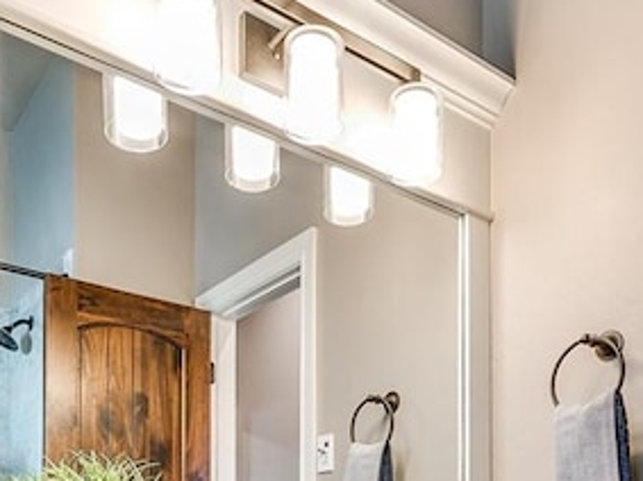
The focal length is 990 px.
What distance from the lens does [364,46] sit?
2.13 meters

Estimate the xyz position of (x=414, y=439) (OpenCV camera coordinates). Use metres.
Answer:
(0.20, 0.43, 2.11)

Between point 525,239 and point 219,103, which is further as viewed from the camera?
point 525,239

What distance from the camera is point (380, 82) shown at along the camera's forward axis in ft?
7.11

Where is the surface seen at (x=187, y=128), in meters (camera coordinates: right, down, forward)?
(-0.24, -0.20, 1.83)

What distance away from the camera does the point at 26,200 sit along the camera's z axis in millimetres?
1593

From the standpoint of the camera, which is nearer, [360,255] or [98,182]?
[98,182]

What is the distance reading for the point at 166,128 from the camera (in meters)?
1.80

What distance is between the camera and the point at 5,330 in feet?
4.95

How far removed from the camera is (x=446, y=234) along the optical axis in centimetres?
226

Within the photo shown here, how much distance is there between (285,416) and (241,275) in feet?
0.94

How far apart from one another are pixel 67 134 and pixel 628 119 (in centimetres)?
111

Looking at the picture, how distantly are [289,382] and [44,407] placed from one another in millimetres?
547

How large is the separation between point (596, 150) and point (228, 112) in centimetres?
79

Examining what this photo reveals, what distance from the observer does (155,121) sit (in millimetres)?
1788

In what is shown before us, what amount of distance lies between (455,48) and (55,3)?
92 centimetres

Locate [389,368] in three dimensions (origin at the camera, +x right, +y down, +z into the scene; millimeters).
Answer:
(147, 278, 2125)

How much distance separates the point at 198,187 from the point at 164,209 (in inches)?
3.2

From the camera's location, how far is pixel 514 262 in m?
2.24

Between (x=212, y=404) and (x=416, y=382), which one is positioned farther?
(x=416, y=382)

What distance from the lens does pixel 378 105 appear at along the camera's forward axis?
2160 millimetres
